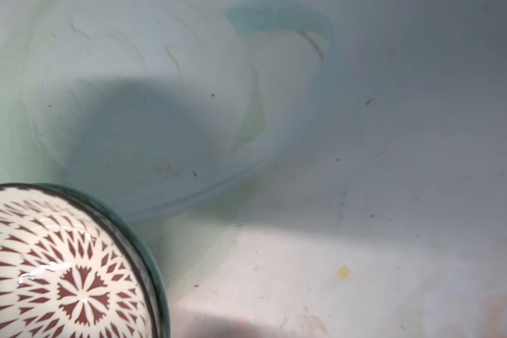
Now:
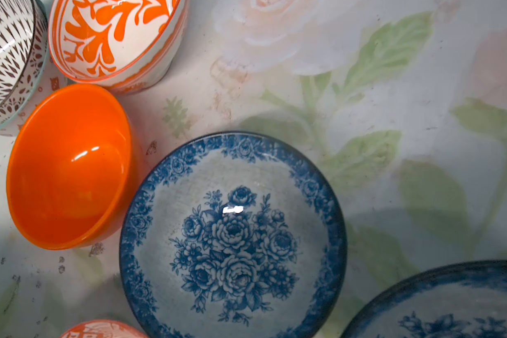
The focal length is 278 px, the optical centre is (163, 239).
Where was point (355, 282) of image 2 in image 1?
out of view
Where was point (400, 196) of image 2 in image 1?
out of view
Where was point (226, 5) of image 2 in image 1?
[455, 299]
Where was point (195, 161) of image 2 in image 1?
out of view
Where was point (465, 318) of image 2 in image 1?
out of view
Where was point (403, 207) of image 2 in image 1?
out of view
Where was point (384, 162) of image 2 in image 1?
out of view
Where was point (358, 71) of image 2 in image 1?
out of view
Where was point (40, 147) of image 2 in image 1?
out of view
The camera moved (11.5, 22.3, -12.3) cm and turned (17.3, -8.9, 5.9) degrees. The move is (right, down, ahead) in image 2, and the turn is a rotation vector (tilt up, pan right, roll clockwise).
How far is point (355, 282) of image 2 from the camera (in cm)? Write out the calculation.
Match in image 1: out of view, so can't triangulate
Estimated depth ~ 16.6 cm
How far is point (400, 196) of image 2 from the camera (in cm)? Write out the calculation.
Match in image 1: out of view, so can't triangulate
Estimated depth ~ 16.2 cm
